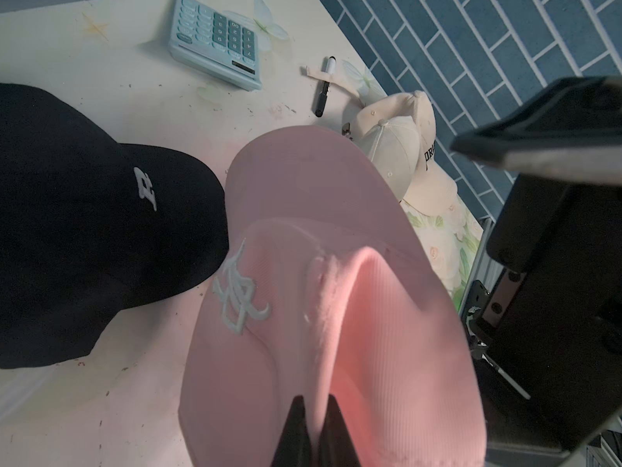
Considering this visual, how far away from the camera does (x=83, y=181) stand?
20.3cm

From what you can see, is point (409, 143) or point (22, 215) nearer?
point (22, 215)

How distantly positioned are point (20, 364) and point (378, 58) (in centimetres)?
77.2

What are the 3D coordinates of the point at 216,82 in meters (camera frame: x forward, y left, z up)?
(0.388, 0.135, 0.201)

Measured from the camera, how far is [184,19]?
0.367 m

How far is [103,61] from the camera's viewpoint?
0.320m

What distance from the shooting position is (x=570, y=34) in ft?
1.527

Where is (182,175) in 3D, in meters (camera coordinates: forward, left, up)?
(0.314, 0.152, 0.063)

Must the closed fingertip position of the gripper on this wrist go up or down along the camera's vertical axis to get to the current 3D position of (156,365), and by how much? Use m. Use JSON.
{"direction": "down", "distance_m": 0.066}

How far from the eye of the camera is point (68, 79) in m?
0.297

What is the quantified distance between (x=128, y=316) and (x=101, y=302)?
2.51 inches

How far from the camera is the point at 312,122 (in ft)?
1.530

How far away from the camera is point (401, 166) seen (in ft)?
1.252

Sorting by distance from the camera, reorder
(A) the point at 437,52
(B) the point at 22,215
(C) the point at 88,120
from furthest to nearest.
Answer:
(A) the point at 437,52 > (C) the point at 88,120 > (B) the point at 22,215

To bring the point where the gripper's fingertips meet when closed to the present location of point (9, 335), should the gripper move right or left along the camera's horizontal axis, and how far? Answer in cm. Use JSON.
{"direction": "left", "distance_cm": 20.1}

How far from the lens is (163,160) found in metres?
0.309

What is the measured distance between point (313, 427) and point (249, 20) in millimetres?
558

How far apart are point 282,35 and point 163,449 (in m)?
0.591

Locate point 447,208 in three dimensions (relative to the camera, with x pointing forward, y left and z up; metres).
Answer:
(0.598, -0.313, 0.052)

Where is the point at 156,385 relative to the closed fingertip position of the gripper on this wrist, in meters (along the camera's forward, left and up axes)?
(0.156, 0.152, -0.083)

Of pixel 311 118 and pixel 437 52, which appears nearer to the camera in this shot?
pixel 311 118

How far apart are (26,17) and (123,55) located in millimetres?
84

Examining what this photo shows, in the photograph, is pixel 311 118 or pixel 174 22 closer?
pixel 174 22

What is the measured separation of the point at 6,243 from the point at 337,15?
73.9cm

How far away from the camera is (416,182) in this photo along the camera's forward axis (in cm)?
54.8

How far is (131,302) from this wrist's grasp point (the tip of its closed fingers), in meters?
0.233

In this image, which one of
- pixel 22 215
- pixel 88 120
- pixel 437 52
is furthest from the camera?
pixel 437 52
